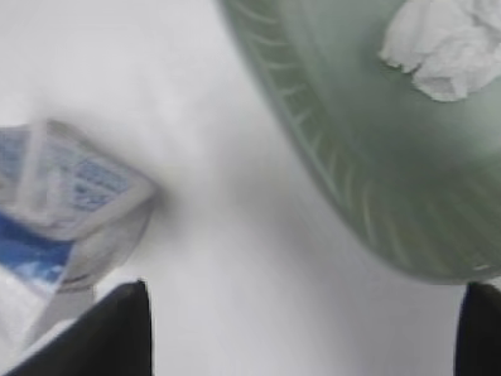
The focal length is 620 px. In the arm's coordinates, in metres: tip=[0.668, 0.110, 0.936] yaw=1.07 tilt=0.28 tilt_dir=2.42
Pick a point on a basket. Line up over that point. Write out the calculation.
Basket: at (478, 198)
Where the gripper would land: (276, 203)
Gap right in the picture ≈ 0.080 m
Gap up in the picture ≈ 0.008 m
Picture right, in the arm's axes = (cos(yaw), sin(yaw)) = (cos(1.07), sin(1.07)) = (0.480, 0.877)
Picture up, in the arm's axes = (-sin(yaw), cos(yaw)) = (-0.877, 0.480)
Move = gap right * picture right + gap up * picture up = 0.080 * (0.480, 0.877) + 0.008 * (-0.877, 0.480) = (0.031, 0.074) m
Goal = tip + move = (0.668, 0.110) + (0.031, 0.074) = (0.699, 0.184) m
Distance to move = sqrt(0.031^2 + 0.074^2) = 0.080 m
Already lined up (within 0.02 m)? 0.080 >= 0.02, so no
